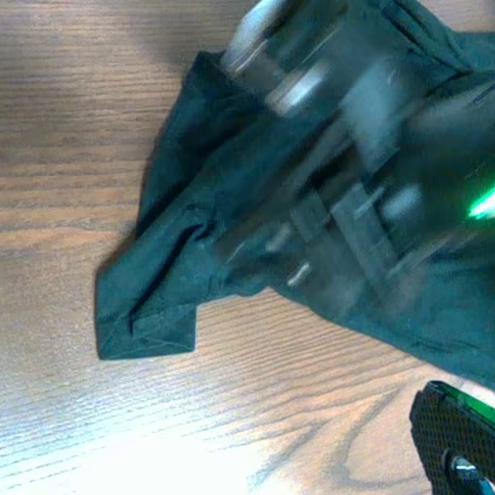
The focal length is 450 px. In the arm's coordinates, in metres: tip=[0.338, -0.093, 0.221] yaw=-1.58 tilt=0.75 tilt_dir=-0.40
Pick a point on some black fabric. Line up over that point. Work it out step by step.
Black fabric: pixel (481, 325)
Where the gripper would land: (93, 365)
Gap right in the image ≈ 0.359 m
Gap up in the image ≈ 0.036 m
Image right, in the arm's axes = (cos(yaw), sin(yaw)) = (cos(-1.58), sin(-1.58)) = (-0.009, -1.000)
Image up, in the arm's axes = (-sin(yaw), cos(yaw)) = (1.000, -0.009)
Move = gap right · image right + gap up · image up = 0.359 · (-0.009, -1.000) + 0.036 · (1.000, -0.009) = (0.033, -0.359) m
Target = tip + move = (0.338, -0.093) + (0.033, -0.359) = (0.371, -0.452) m
Length of the move = √(0.033² + (-0.359)²) = 0.361 m
Lined up already (within 0.02 m)? 0.361 ≥ 0.02, so no
